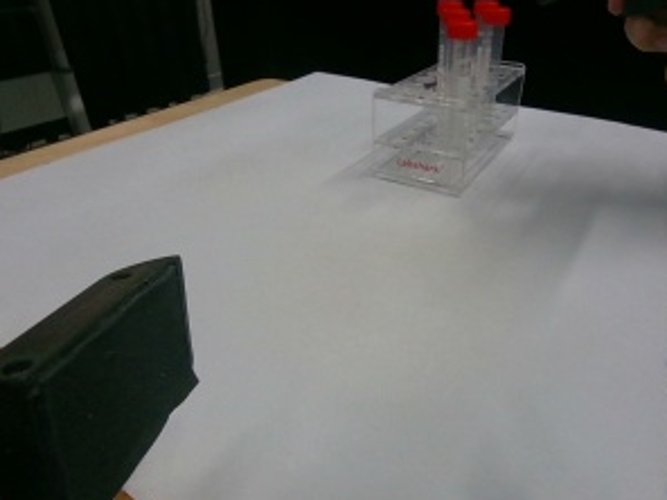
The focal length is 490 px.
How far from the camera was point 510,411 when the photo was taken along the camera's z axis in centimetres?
20.8

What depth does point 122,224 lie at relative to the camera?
363 millimetres

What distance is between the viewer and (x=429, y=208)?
370 mm

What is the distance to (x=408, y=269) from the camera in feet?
0.997

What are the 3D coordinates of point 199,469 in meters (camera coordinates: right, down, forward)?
(-0.052, 0.086, 0.195)

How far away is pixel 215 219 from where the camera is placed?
366 millimetres

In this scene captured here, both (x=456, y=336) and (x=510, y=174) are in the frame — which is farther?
(x=510, y=174)

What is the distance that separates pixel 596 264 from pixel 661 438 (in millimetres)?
133

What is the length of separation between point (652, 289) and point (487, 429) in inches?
5.99

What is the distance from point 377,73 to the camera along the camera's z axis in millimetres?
1246

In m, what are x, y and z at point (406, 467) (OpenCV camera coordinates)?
(0.029, 0.086, 0.189)

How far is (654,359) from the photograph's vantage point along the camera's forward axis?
22.6 cm

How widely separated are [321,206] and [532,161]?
0.210 metres

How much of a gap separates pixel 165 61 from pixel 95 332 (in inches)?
105.83

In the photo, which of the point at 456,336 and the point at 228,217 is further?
the point at 228,217

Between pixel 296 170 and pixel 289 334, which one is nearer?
pixel 289 334

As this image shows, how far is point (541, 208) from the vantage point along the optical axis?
36.3 centimetres
